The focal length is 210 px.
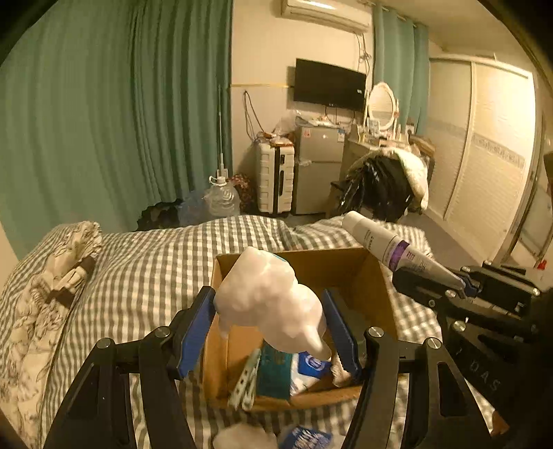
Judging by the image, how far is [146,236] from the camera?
0.47m

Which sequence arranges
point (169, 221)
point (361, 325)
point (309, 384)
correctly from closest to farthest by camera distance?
point (361, 325), point (309, 384), point (169, 221)

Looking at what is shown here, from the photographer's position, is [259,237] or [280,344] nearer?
[280,344]

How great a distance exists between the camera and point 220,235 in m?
0.41

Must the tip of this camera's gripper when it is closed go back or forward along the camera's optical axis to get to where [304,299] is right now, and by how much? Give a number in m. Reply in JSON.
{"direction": "back", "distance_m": 0.035}

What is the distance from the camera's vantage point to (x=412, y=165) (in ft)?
3.03

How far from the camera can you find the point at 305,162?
5.384ft

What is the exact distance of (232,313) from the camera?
3.74 inches

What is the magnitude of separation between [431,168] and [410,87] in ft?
3.14

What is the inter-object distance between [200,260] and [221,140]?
71.23 inches

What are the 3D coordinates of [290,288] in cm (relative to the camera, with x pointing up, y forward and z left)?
(-2.4, 9.6, -1.0)

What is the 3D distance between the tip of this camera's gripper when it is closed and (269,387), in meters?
0.18

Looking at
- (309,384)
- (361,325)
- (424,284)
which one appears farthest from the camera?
(309,384)

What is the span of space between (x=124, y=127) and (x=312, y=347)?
2.02 metres

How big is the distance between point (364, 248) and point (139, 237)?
494mm

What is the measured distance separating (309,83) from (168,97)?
4.252 feet

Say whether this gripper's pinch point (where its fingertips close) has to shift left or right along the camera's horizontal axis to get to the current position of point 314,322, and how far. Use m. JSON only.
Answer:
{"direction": "right", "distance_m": 0.022}

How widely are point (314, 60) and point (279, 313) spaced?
6.980 feet

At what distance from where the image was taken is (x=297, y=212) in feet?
6.23

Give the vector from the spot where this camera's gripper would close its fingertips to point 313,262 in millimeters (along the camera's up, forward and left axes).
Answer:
(-1, 153, -63)

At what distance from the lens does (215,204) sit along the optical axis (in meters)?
1.46

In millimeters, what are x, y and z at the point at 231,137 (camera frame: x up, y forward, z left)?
(920, 1822, 340)

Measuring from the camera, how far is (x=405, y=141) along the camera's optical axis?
1.85 meters

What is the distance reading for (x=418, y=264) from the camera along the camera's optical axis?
0.11 metres

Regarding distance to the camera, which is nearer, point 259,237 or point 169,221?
point 259,237

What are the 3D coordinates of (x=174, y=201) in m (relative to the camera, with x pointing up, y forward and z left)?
(0.361, 2.065, 0.976)

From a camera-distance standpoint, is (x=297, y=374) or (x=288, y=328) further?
(x=297, y=374)
